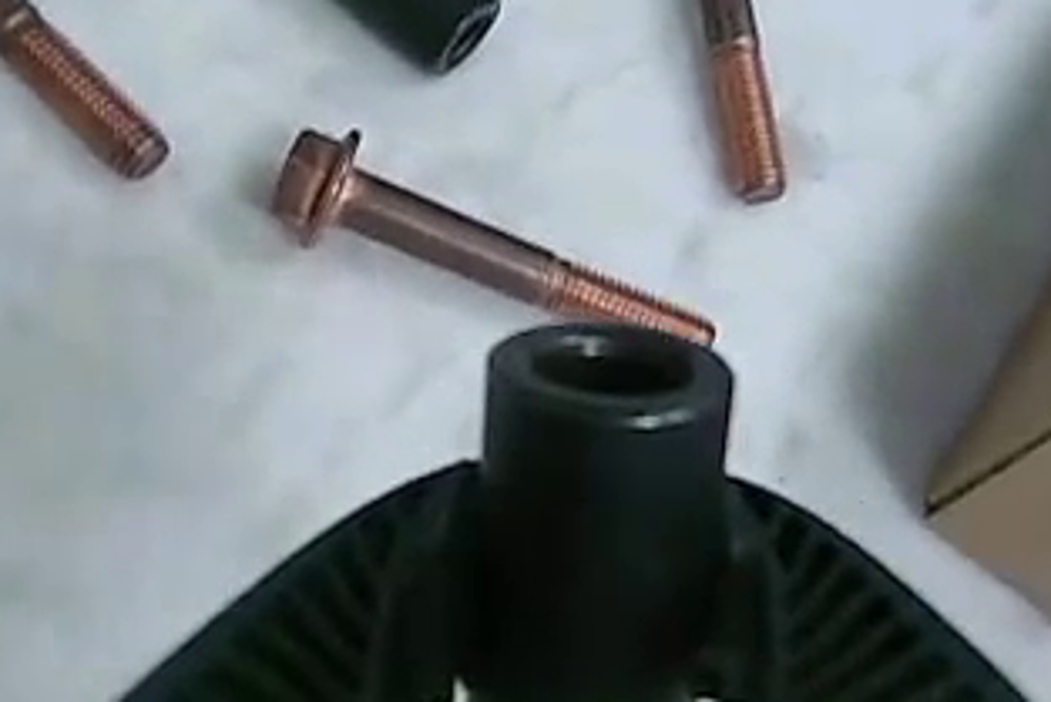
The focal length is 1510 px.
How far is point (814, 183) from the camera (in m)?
0.271
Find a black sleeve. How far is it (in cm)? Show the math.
Location: (596, 629)
Endpoints: (483, 571), (727, 584)
Apparent span = sqrt((727 - 483)^2 + (584 - 571)^2) = 244 px
True span ≈ 2.0 cm
Depth = focal length * true span / apparent span = 1510 * 2.0 / 244 = 12.4 cm
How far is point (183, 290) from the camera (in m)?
0.226
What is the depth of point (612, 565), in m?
0.117
